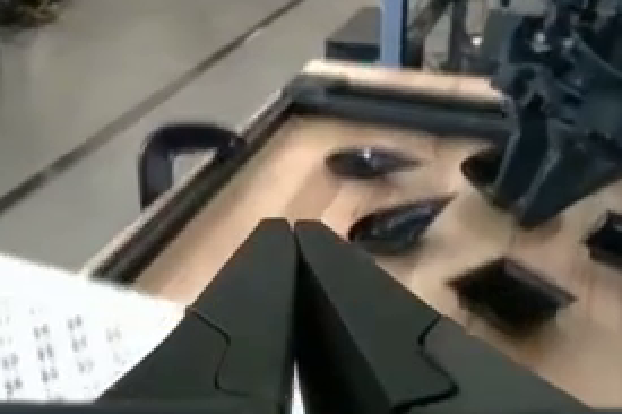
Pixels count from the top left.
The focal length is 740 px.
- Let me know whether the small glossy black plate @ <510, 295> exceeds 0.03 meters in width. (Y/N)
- Y.
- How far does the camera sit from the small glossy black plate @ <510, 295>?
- ~49.6 centimeters.
